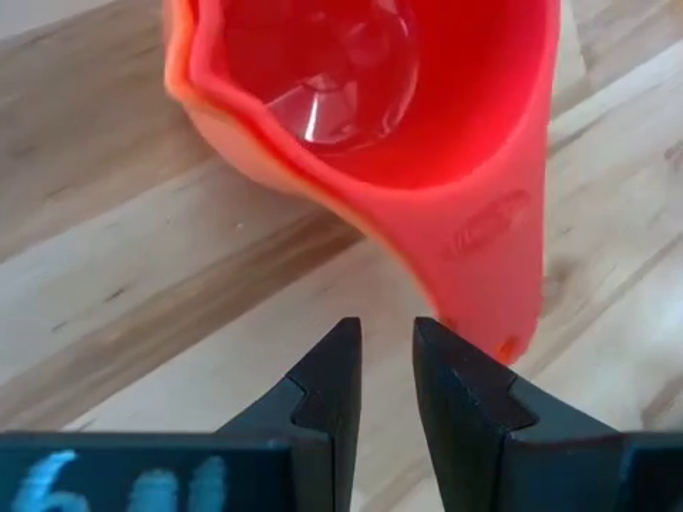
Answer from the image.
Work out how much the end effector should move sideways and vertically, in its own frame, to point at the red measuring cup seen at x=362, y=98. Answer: 0.007 m left, then 0.054 m up
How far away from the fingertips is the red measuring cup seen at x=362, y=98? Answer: around 0.073 m
